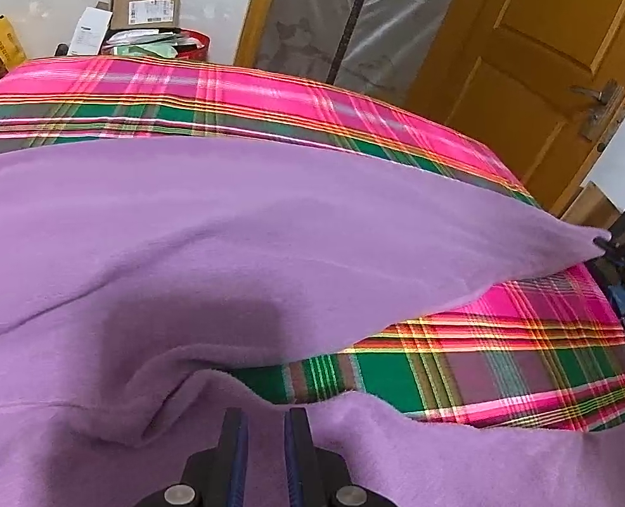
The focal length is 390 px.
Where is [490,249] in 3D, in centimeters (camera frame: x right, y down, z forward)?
(16.6, -0.9, 33.6)

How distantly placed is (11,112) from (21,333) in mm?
272

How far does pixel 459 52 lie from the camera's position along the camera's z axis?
1343 mm

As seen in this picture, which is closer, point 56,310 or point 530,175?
point 56,310

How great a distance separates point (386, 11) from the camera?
1420 mm

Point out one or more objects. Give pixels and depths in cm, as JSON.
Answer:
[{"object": "plaid-covered table", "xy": [222, 95], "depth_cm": 40.3}, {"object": "purple garment", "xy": [96, 279], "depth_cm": 16.3}]

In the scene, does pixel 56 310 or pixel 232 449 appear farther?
pixel 56 310

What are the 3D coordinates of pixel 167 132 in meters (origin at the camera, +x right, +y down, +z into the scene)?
(-0.120, -0.107, 0.304)

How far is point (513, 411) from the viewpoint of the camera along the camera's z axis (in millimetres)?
212

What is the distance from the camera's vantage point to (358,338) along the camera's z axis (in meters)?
0.207

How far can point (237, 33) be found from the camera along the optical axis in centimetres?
112.9

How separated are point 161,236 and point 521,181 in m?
1.079

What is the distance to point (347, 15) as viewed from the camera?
4.627 ft

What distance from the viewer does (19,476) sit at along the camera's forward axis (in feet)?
0.296

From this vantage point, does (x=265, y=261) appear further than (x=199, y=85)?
No

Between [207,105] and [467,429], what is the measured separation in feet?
1.195

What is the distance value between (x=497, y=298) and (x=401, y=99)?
1681mm

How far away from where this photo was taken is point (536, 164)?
947 millimetres
